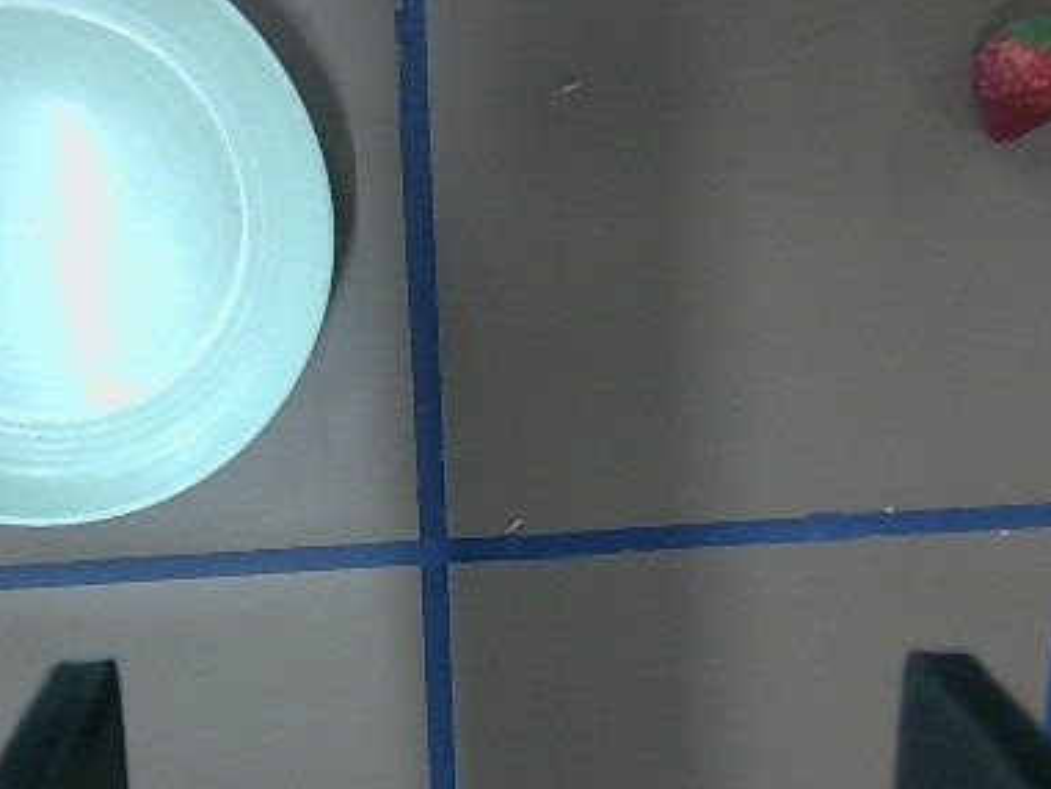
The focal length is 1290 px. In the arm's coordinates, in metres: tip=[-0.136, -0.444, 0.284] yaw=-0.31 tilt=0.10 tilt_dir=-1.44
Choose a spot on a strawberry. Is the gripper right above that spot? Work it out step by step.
Strawberry: pixel (1030, 75)
Where the gripper would land: (432, 236)
Gap right in the picture ≈ 0.183 m
Gap up in the picture ≈ 0.051 m
Picture right, in the arm's axes = (cos(yaw), sin(yaw)) = (cos(-0.31), sin(-0.31)) = (0.952, -0.305)
Picture up, in the arm's axes = (-sin(yaw), cos(yaw)) = (0.305, 0.952)
Move = gap right × picture right + gap up × picture up = 0.183 × (0.952, -0.305) + 0.051 × (0.305, 0.952) = (0.190, -0.007) m
Goal = tip + move = (-0.136, -0.444) + (0.190, -0.007) = (0.054, -0.451) m
Distance to move = √(0.190² + (-0.007)²) = 0.190 m
Lined up (within 0.02 m)? 0.190 ≥ 0.02, so no
